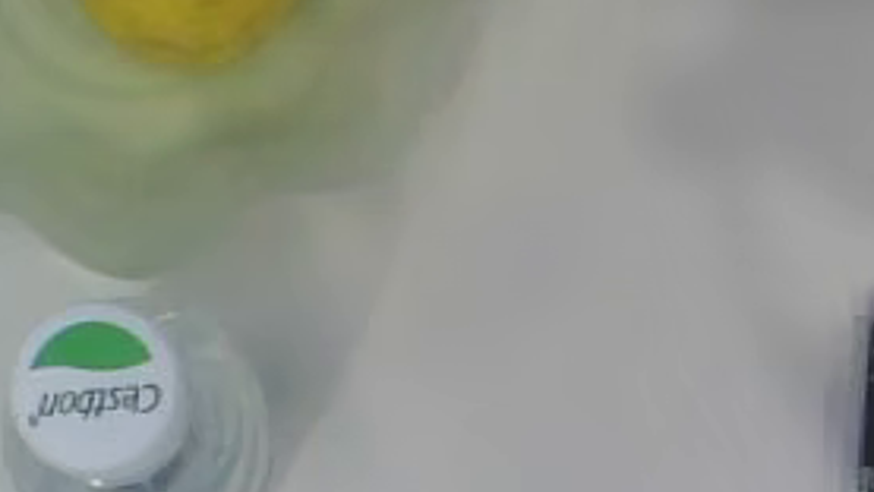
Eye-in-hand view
What's the camera depth reading for the bottle cap located at [96, 395] in inches? Roughly is fine. Digits only.
11
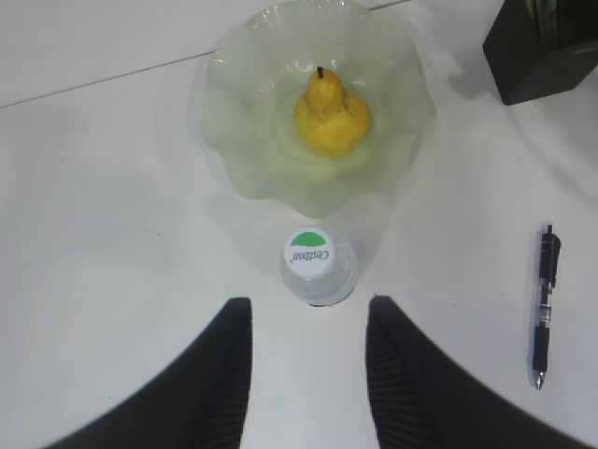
What's the camera depth reading for the yellow pear located at [331, 114] in inches? Roughly is fine. Digits only.
16
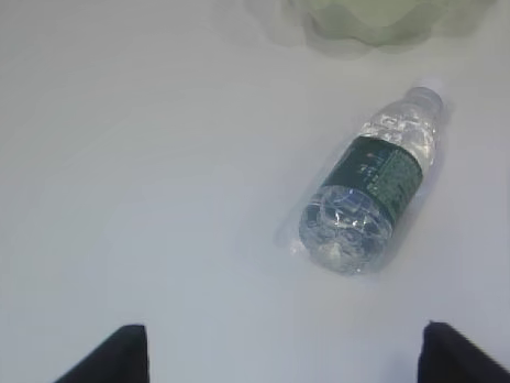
What's the camera depth reading for the bottle located at [352, 215] in inches? Roughly is fine. Digits only.
14
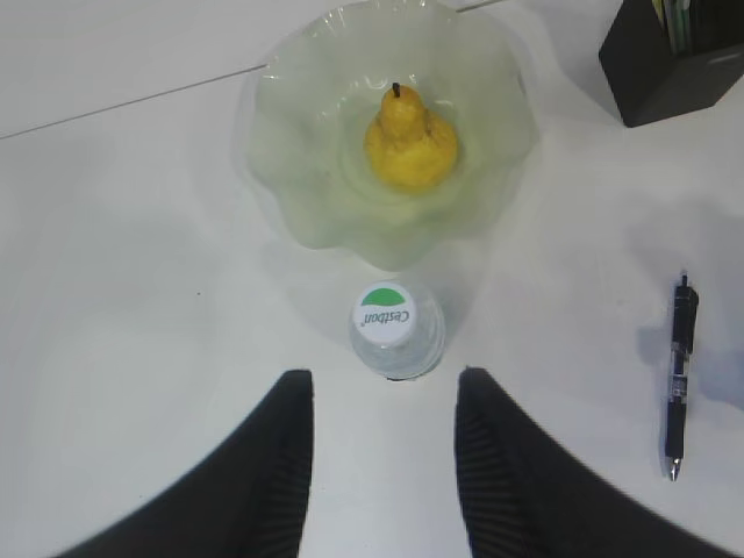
What's the camera depth reading for the black pen holder located at [657, 84] in inches? Roughly is fine. Digits only.
16
